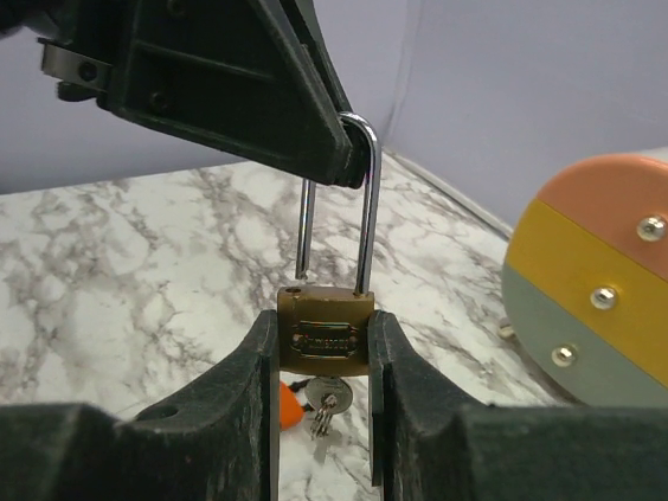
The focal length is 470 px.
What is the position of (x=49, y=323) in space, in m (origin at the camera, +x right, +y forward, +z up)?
(-0.279, 0.461, -0.072)

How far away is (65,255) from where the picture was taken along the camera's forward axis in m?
0.543

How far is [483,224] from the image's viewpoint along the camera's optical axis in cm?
74.7

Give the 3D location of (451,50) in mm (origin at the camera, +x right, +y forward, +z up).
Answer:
(198, 781, 336)

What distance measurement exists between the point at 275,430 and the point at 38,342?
43.0 cm

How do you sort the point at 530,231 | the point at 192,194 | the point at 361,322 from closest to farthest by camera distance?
the point at 361,322 < the point at 530,231 < the point at 192,194

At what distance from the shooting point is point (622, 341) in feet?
1.308

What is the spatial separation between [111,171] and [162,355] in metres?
0.387

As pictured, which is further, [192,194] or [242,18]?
[192,194]

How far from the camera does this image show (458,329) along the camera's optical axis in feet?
1.766

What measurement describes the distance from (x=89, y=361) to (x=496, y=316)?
44.8cm

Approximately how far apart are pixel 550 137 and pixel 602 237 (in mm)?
319

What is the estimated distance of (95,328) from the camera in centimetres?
46.3

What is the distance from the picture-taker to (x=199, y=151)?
77.0cm

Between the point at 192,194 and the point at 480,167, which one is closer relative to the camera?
the point at 192,194

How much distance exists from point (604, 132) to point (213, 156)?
58.5cm

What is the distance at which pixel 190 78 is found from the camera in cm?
15.5

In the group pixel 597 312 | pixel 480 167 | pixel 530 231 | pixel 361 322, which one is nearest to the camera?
pixel 361 322

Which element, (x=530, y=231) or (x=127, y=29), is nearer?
(x=127, y=29)

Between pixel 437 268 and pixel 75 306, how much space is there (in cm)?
43.5

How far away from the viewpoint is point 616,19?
56.1 cm

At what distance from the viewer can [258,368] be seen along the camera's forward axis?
0.320ft

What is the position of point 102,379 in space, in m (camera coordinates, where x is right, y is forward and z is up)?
(-0.207, 0.418, -0.116)
